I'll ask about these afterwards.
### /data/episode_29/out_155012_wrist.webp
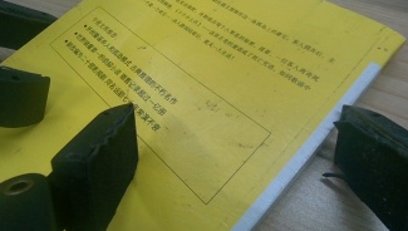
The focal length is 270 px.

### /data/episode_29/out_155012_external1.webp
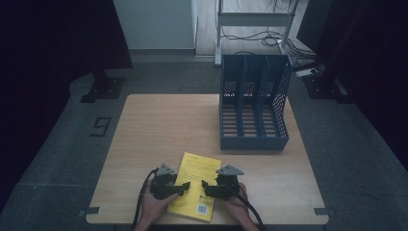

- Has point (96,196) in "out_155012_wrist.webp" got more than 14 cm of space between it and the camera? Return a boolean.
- False
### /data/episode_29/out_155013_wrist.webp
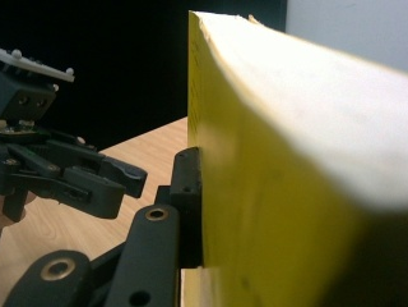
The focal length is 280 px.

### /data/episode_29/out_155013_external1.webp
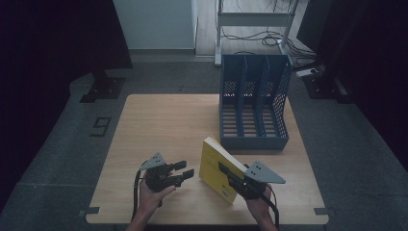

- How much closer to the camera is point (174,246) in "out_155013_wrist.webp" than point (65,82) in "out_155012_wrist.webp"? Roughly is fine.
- 5 cm
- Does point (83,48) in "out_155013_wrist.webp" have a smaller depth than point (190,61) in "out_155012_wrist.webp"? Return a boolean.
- False
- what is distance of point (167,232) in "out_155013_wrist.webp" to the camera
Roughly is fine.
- ~7 cm
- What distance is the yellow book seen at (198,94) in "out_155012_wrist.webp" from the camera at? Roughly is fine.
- ~10 cm
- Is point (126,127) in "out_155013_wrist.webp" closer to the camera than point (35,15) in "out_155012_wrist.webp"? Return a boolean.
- False
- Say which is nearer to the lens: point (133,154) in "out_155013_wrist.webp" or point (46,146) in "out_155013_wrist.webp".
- Point (46,146) in "out_155013_wrist.webp"
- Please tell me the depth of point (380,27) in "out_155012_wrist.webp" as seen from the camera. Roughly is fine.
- ~11 cm
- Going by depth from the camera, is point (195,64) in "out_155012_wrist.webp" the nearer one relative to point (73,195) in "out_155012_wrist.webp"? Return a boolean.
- False
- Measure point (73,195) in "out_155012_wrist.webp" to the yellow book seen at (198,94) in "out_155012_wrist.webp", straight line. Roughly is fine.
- ~5 cm
